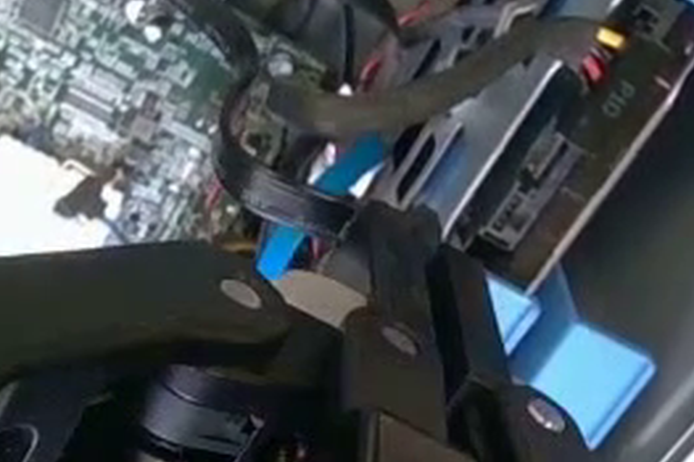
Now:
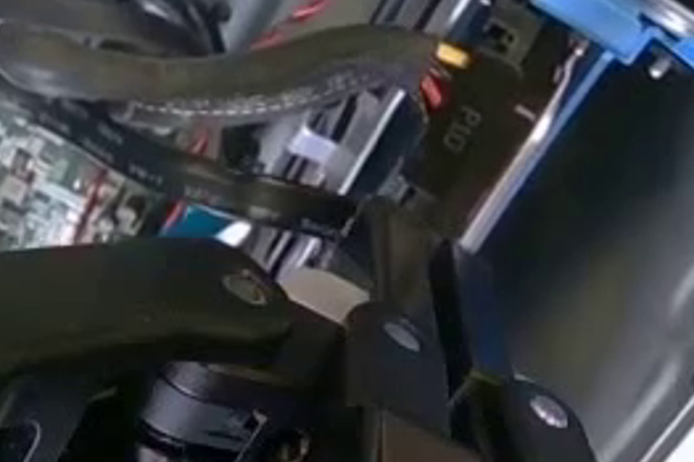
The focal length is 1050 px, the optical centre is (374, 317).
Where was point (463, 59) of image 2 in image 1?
[620, 41]
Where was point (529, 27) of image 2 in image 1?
[670, 11]
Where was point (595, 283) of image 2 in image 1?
[685, 218]
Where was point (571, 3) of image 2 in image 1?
out of view
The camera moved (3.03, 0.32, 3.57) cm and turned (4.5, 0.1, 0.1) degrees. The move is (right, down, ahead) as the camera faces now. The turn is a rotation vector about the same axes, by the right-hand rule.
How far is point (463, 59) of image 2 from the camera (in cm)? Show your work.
Same point in image 1: (620, 41)
Lens distortion: small
Without the rotation = (620, 41) rotated by (-4.5, -0.1, -0.1) degrees = (613, 127)
Disparity in x = 613 − 463 = 150 px
Pixels from centre = 613 − 374 = 239 px
Depth = (focal length × move right − pixels from centre × move ahead) ÷ disparity = (1050 × 3.03 − 239 × 3.57) ÷ 150 = (3181.5 − 853.23) ÷ 150 = 2328.27 ÷ 150 = 15.5 cm
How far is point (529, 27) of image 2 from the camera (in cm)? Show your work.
Same point in image 1: (670, 11)
Lens distortion: small
Without the rotation = (670, 11) rotated by (-4.5, -0.1, -0.1) degrees = (662, 98)
Disparity in x = 662 − 529 = 133 px
Pixels from centre = 662 − 374 = 288 px
Depth = (focal length × move right − pixels from centre × move ahead) ÷ disparity = (1050 × 3.03 − 288 × 3.57) ÷ 133 = (3181.5 − 1028.16) ÷ 133 = 2153.34 ÷ 133 = 16.2 cm
